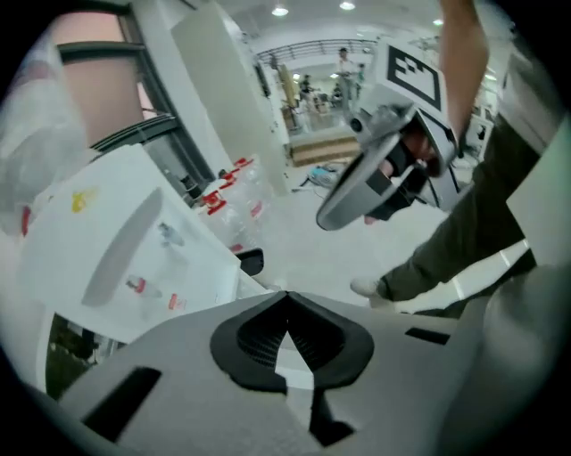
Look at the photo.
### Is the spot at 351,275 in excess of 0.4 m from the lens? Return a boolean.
true

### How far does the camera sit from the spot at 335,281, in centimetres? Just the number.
68.2

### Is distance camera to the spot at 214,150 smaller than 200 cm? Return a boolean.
true

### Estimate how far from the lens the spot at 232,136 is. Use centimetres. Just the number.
97.4

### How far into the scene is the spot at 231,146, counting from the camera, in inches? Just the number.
40.8

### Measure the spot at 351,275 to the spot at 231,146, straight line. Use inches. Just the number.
52.8

